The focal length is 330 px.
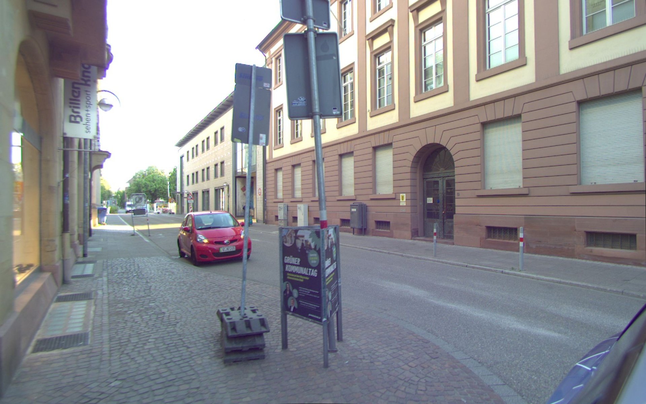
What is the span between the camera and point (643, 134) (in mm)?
7958

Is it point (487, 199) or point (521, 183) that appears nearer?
point (521, 183)

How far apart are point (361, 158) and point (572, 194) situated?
354 inches

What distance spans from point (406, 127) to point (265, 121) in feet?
36.7

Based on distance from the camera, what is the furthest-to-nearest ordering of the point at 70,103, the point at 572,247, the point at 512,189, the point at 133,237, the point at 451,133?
the point at 133,237, the point at 451,133, the point at 512,189, the point at 572,247, the point at 70,103

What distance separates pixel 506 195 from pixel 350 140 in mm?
8293

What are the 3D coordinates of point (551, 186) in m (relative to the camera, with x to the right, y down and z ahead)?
(6.58, -0.32, 9.42)

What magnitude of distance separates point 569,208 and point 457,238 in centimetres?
353

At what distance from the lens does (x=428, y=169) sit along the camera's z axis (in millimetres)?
14604

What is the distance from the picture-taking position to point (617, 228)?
322 inches

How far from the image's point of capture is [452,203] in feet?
50.4

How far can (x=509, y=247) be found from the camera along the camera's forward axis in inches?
407

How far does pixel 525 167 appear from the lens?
9.99 m

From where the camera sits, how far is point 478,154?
36.8ft

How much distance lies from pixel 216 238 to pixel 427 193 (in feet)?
28.9

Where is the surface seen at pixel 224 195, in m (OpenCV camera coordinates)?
(-9.99, -0.31, 35.32)

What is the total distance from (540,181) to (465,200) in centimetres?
244

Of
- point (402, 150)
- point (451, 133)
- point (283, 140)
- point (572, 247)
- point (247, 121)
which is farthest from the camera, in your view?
point (283, 140)

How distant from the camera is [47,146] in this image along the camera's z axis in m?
5.76

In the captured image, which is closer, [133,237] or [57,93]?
[57,93]

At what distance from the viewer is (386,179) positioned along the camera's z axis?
50.2 feet

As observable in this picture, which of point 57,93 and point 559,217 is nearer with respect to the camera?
point 57,93

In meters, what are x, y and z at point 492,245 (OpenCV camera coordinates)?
(5.61, 1.48, 10.80)
